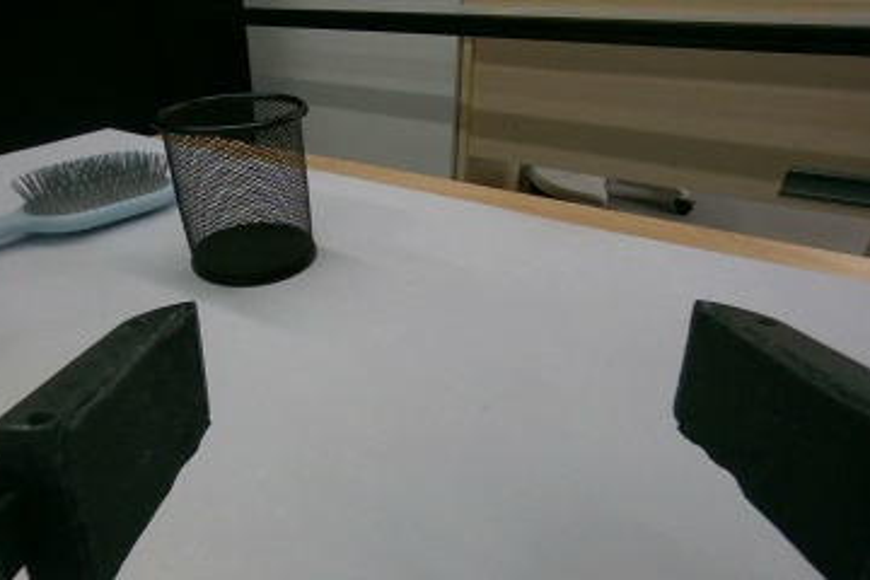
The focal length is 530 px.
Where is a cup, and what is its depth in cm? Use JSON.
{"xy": [230, 134], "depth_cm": 27.4}
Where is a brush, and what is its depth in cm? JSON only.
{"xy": [88, 192], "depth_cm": 40.6}
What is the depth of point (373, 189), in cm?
47.1
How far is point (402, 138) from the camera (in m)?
1.582
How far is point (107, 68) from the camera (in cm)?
142.0
